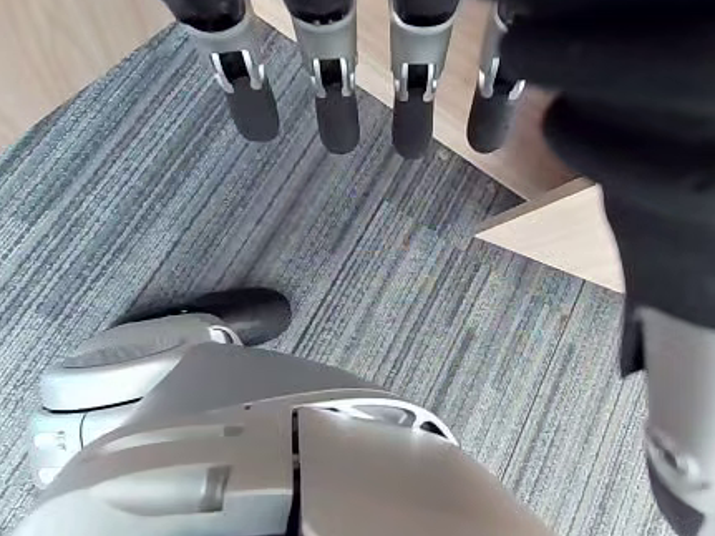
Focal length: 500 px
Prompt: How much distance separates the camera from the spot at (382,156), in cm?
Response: 66.1cm

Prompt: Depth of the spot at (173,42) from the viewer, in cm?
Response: 61.7cm

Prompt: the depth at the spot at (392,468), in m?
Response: 0.110m

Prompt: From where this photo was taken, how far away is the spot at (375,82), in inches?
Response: 25.3in

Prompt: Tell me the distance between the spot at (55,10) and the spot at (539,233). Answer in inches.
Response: 20.0in

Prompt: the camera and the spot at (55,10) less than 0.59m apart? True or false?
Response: True

